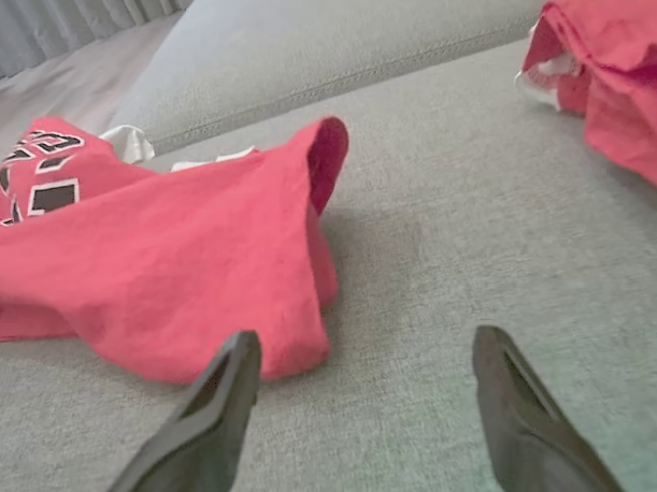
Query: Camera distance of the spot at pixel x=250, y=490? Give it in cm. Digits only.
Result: 14.4
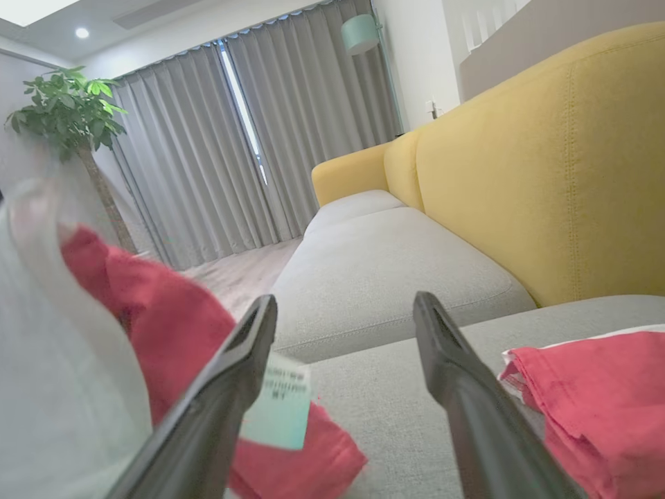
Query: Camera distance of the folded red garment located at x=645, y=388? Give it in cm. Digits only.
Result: 19.3
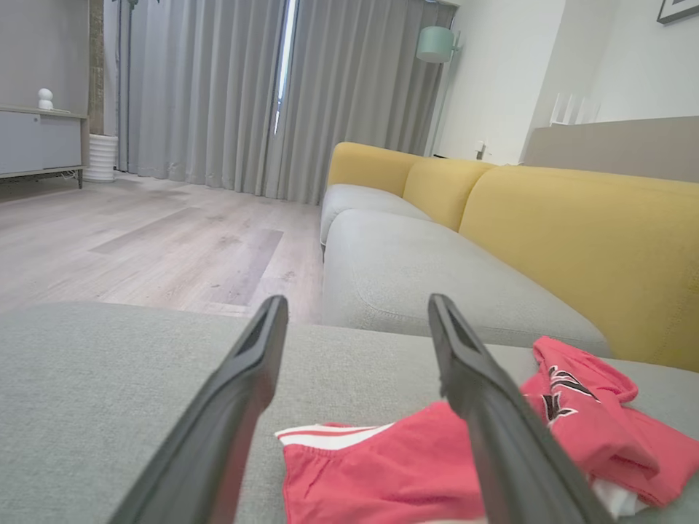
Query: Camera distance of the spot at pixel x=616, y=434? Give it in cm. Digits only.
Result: 21.7
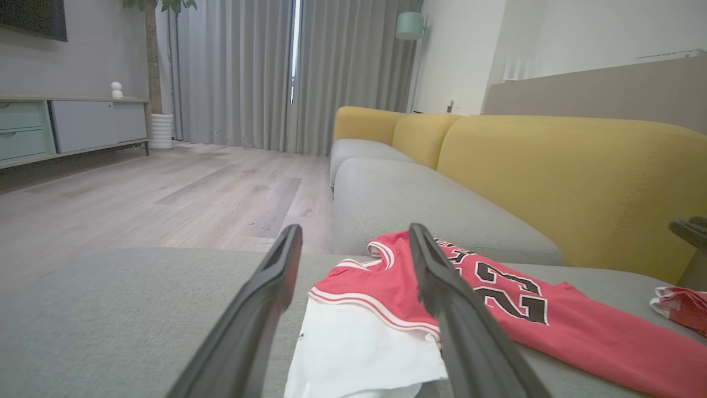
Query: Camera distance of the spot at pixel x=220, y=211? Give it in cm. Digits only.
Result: 146.1
